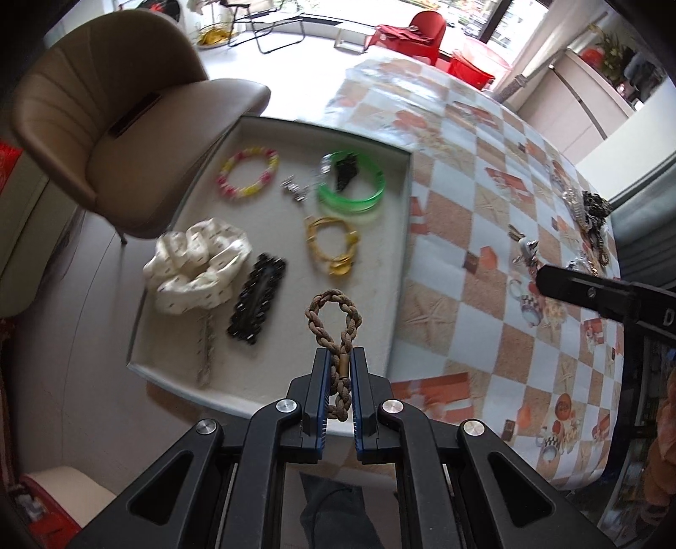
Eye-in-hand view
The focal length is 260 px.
<question>Tell me the distance from the viewpoint to the white scrunchie at pixel 194,263. Measure in mm.</question>
<answer>It's about 190 mm away.</answer>
<question>How far back from the lens is the spot at 334,169 (mm)?</question>
<answer>About 261 mm from the camera.</answer>
<question>how far past the spot at 372,436 is the black clip at pixel 258,300, depth-wise
Measure in mm.</question>
<answer>Depth difference is 141 mm.</answer>
<question>The spot at 212,300 and the white jewelry tray at pixel 382,291: which one is nearer to the camera?</question>
<answer>The spot at 212,300, it seems.</answer>
<question>Less than 200 mm between the lens and the spot at 445,217? Answer yes or no.</question>
<answer>no</answer>
<question>How far does the spot at 282,126 lie from the point of view of this shot (mm)?</question>
<answer>Approximately 252 mm.</answer>
<question>What is the depth value of the spot at 438,311 (mm)?</question>
<answer>Somewhere near 249 mm.</answer>
